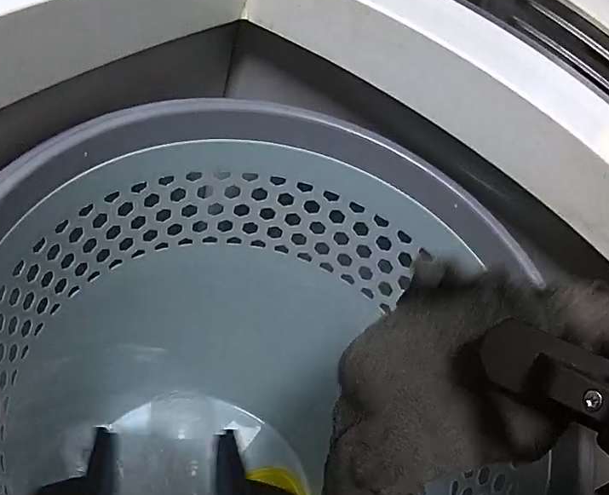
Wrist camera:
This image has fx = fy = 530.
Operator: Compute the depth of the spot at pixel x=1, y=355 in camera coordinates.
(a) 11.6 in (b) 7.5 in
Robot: (b) 7.5 in
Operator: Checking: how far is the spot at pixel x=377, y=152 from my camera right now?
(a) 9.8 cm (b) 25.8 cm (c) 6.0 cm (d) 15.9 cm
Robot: (b) 25.8 cm
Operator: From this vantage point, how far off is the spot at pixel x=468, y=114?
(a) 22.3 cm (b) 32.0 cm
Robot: (a) 22.3 cm
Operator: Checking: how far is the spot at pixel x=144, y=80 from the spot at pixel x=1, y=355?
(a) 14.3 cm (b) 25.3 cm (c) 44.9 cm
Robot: (a) 14.3 cm
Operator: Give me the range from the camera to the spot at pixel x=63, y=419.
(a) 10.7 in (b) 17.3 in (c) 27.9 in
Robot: (a) 10.7 in
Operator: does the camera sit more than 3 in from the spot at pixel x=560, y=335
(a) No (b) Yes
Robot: (b) Yes
